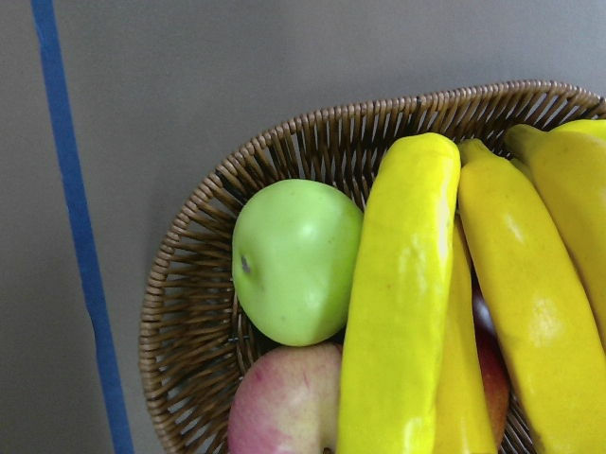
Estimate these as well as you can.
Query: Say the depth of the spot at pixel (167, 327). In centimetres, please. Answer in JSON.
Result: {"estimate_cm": 21.8}
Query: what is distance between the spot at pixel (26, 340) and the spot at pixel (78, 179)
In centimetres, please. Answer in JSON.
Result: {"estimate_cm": 9.0}
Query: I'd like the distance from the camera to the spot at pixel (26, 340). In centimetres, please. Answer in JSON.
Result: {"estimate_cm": 22.9}
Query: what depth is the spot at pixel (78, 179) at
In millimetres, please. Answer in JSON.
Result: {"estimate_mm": 227}
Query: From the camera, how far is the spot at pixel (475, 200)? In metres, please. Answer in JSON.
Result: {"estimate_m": 0.185}
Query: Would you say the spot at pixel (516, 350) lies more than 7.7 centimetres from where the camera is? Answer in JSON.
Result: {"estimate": true}
